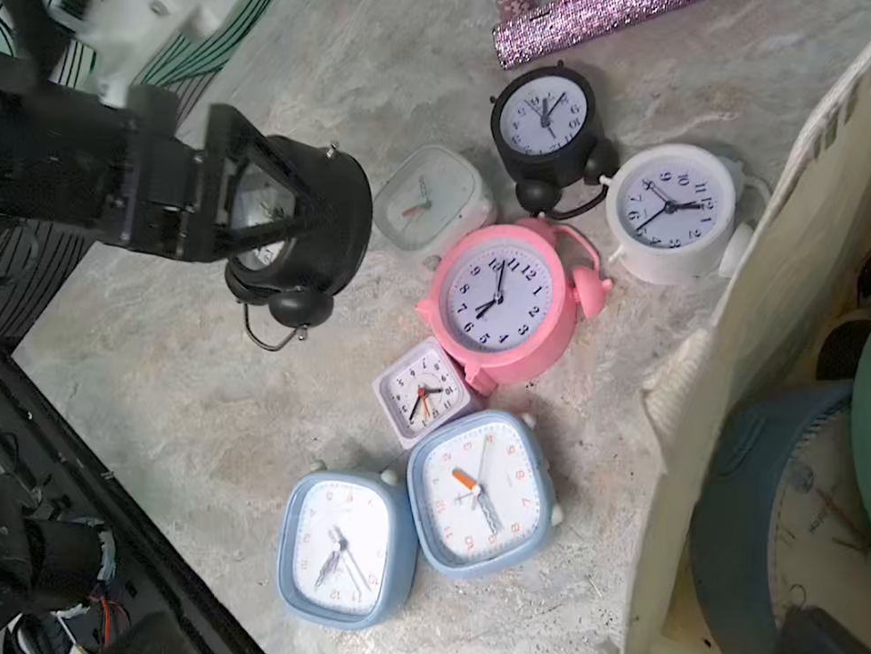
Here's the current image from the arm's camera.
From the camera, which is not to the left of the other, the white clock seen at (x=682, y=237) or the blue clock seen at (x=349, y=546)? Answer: The white clock.
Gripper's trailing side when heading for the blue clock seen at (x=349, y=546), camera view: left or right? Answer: Right.
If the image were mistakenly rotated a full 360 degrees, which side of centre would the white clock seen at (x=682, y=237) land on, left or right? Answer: Right.
